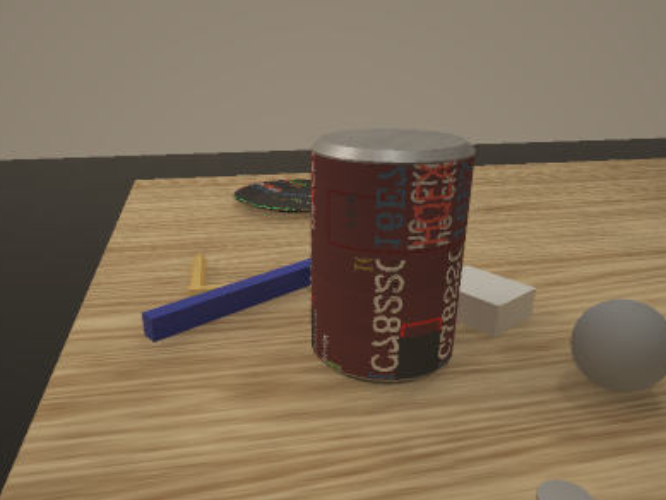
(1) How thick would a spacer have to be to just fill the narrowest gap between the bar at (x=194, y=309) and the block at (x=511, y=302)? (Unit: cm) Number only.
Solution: 7.6
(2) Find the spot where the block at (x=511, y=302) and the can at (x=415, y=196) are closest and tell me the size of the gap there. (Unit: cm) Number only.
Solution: 2.2
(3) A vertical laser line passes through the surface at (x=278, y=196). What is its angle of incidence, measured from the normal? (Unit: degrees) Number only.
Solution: 2
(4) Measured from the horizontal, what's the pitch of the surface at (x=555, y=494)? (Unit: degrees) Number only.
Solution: 0
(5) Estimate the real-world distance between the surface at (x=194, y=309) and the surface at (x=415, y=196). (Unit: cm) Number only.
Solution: 14.9
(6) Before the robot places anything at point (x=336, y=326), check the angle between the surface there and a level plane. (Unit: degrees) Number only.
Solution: 90
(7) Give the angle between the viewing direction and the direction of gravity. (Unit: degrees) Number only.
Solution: 70
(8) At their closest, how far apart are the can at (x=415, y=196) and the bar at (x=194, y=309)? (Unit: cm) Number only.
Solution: 5.2
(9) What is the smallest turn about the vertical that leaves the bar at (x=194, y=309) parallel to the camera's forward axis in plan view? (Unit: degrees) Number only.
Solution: 45
